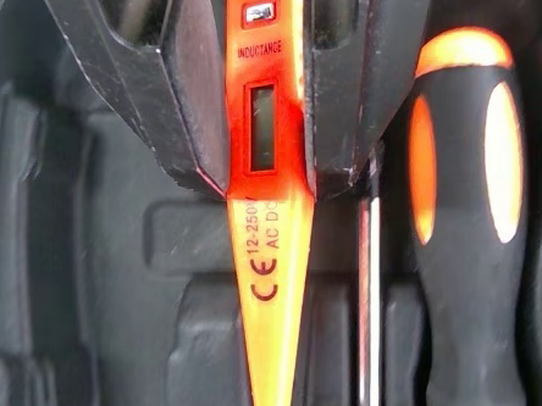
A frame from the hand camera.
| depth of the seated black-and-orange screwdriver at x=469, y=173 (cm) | 8.8 |
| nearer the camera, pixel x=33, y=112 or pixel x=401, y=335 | pixel x=401, y=335 |
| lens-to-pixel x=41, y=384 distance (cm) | 11.8 |
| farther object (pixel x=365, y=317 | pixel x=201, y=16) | pixel x=365, y=317 |
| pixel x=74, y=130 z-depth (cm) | 13.0 |
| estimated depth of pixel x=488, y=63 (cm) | 8.8 |
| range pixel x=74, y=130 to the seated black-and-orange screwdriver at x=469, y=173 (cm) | 9.9 |
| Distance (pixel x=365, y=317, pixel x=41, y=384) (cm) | 8.0 |
